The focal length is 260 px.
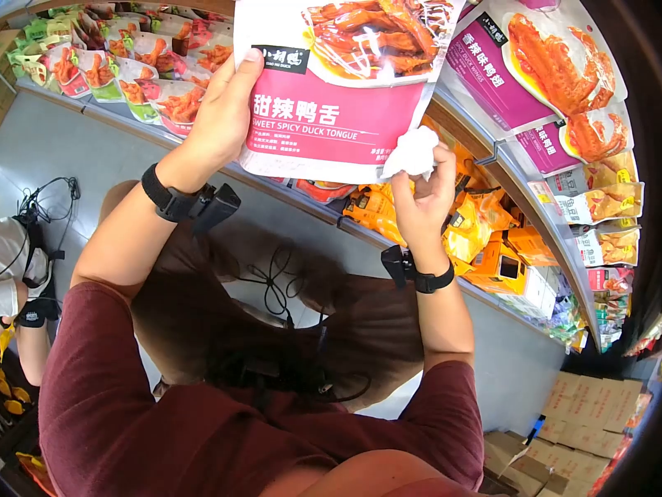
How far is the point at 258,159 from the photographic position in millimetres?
228

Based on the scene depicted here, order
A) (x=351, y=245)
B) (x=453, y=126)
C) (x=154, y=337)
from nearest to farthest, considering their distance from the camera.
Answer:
(x=453, y=126) → (x=154, y=337) → (x=351, y=245)

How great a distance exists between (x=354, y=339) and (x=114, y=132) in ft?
3.135

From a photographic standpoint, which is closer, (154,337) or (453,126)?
(453,126)

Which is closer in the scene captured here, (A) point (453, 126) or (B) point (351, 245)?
(A) point (453, 126)

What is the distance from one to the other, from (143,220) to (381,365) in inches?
16.29

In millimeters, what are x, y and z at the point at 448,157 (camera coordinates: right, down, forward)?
(129, -95, 242)

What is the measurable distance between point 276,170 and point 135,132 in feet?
2.388

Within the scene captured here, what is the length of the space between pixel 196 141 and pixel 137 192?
0.086 metres

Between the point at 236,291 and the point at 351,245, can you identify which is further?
the point at 351,245

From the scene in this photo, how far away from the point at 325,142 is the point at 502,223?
0.753 meters

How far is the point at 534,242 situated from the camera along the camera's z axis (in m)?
0.707

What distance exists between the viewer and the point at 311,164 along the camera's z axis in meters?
0.239

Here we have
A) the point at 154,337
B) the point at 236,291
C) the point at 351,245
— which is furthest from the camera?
the point at 351,245

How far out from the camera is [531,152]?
264 millimetres

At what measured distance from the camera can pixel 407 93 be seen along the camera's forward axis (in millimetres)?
206

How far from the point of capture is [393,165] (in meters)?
0.251

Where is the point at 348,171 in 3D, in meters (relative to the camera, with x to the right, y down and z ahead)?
(0.019, -0.079, 0.255)

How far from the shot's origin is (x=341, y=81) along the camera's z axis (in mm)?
178

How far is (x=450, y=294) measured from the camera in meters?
0.334

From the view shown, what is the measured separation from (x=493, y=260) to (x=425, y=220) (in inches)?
28.75

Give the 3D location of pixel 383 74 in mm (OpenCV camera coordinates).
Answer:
(50, -149, 181)

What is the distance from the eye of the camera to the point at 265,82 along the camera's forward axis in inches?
6.89
